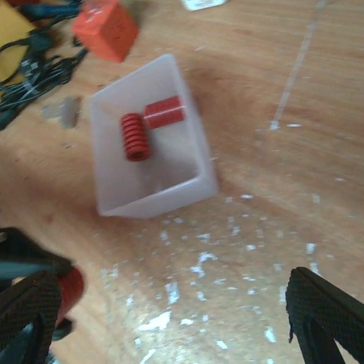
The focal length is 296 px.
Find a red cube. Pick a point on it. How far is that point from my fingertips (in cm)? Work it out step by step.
Where the fingertips would meet: pixel (173, 282), depth ≈ 9.6 cm
Red cube: pixel (105, 31), depth ≈ 38.9 cm
Ahead = object depth - fingertip depth = 38.9 - 9.6 = 29.3 cm
Right of the fingertips ≈ -8.7 cm
Down from the fingertips ≈ -23.1 cm
Distance = √(ahead² + right² + down²) = √(29.3² + (-8.7)² + (-23.1)²) = 38.3 cm
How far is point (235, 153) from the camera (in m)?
0.312
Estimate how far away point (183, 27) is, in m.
0.398
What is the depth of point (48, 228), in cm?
40.4
